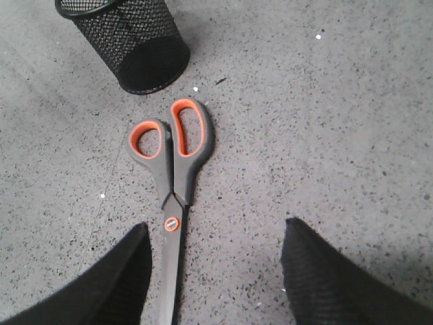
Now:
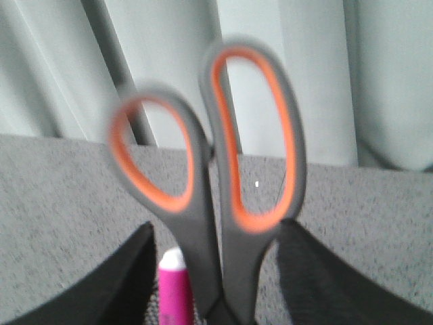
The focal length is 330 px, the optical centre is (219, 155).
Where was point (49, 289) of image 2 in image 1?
[50, 49]
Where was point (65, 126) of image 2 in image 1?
out of view
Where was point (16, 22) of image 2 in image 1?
out of view
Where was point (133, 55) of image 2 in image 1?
out of view
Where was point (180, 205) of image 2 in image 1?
moved
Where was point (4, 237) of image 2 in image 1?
[7, 42]
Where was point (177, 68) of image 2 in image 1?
out of view
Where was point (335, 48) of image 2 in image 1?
out of view
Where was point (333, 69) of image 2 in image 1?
out of view
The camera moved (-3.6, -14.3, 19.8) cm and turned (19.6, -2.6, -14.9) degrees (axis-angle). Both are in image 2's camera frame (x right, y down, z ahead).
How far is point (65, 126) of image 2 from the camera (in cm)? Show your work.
Same point in image 1: out of view, so can't triangulate
Depth ≈ 50.9 cm
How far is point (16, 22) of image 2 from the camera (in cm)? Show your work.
Same point in image 1: out of view, so can't triangulate
Depth ≈ 41.8 cm
